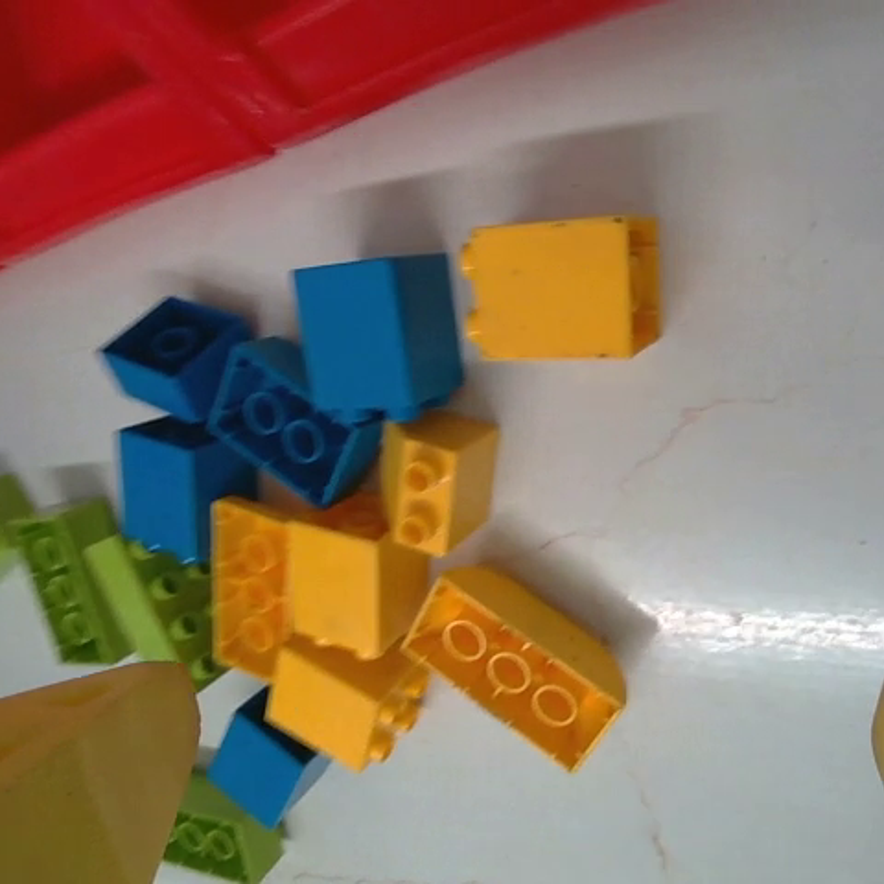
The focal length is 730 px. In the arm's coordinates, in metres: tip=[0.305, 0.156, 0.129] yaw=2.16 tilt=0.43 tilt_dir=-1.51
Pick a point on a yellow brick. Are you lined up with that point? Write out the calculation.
Yellow brick: pixel (558, 286)
Where the gripper would land: (690, 466)
Gap right in the picture ~ -0.028 m
Gap up in the picture ~ 0.049 m
Picture right, in the arm's axes = (cos(yaw), sin(yaw)) = (cos(2.16), sin(2.16)) = (-0.556, 0.831)
Picture up, in the arm's axes = (-sin(yaw), cos(yaw)) = (-0.831, -0.556)
Move = gap right * picture right + gap up * picture up = -0.028 * (-0.556, 0.831) + 0.049 * (-0.831, -0.556) = (-0.025, -0.051) m
Goal = tip + move = (0.305, 0.156) + (-0.025, -0.051) = (0.280, 0.105) m
Length of the move = sqrt((-0.025)**2 + (-0.051)**2) = 0.057 m
Lined up (within 0.02 m)? 0.057 >= 0.02, so no
